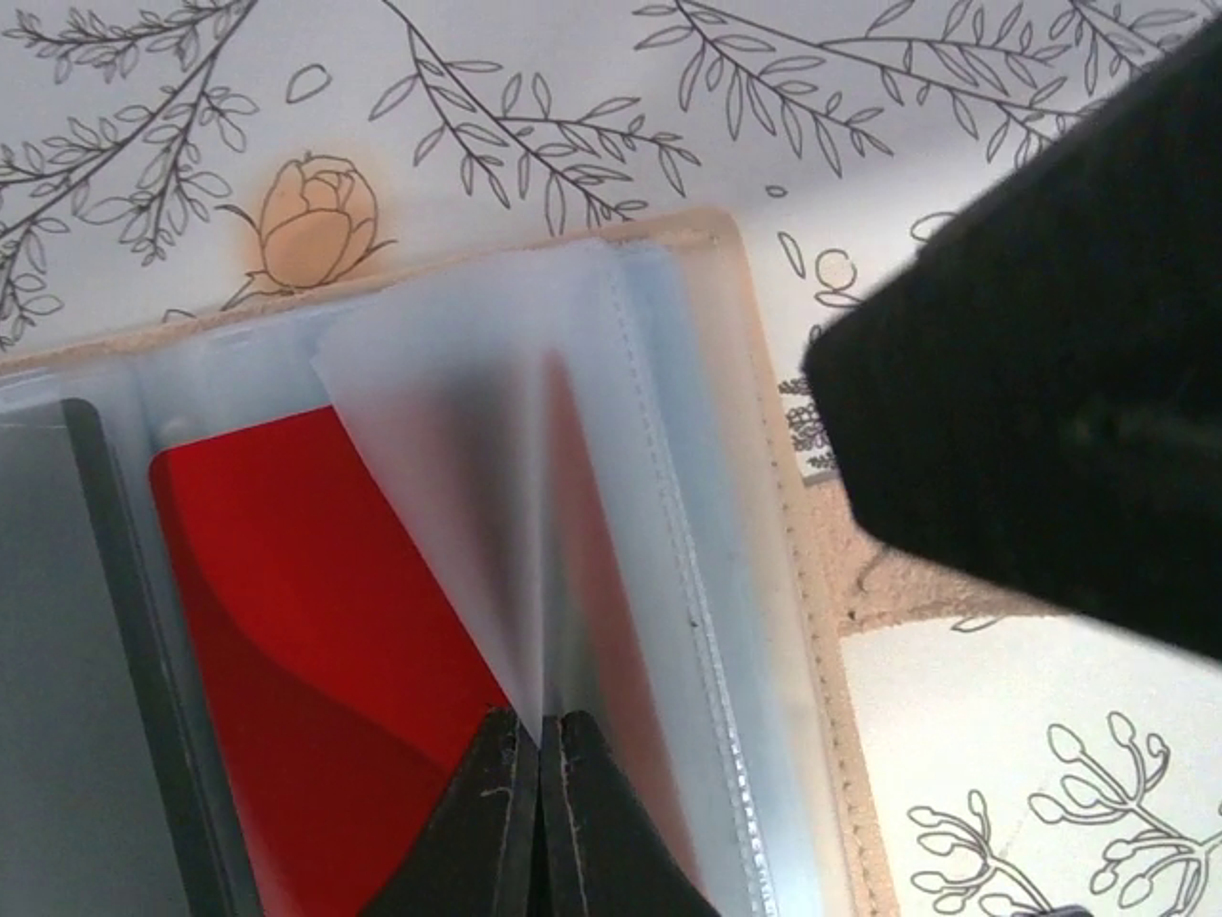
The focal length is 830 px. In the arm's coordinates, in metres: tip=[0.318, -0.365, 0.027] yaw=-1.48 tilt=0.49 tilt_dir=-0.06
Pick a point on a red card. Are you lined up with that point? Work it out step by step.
Red card: at (352, 686)
Spot straight below the gripper: (534, 721)
Gap right in the image ≈ -0.024 m
Gap up in the image ≈ 0.006 m
Image right, in the arm's axes = (cos(yaw), sin(yaw)) = (cos(-1.48), sin(-1.48)) = (0.091, -0.996)
Image up, in the arm's axes = (-sin(yaw), cos(yaw)) = (0.996, 0.091)
Move = gap right × image right + gap up × image up = -0.024 × (0.091, -0.996) + 0.006 × (0.996, 0.091) = (0.004, 0.024) m
New position = tip + move = (0.318, -0.365) + (0.004, 0.024) = (0.322, -0.341) m
Distance to move = √(0.004² + 0.024²) = 0.024 m
Lined up (within 0.02 m)? 0.024 ≥ 0.02, so no
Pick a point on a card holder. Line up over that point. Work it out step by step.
Card holder: at (554, 367)
Spot straight below the gripper: (534, 721)
Gap right in the image ≈ 0.003 m
Gap up in the image ≈ 0.047 m
Image right, in the arm's axes = (cos(yaw), sin(yaw)) = (cos(-1.48), sin(-1.48)) = (0.091, -0.996)
Image up, in the arm's axes = (-sin(yaw), cos(yaw)) = (0.996, 0.091)
Move = gap right × image right + gap up × image up = 0.003 × (0.091, -0.996) + 0.047 × (0.996, 0.091) = (0.047, 0.001) m
New position = tip + move = (0.318, -0.365) + (0.047, 0.001) = (0.365, -0.364) m
Distance to move = √(0.047² + 0.001²) = 0.047 m
Already lined up (within 0.02 m)? 0.047 ≥ 0.02, so no
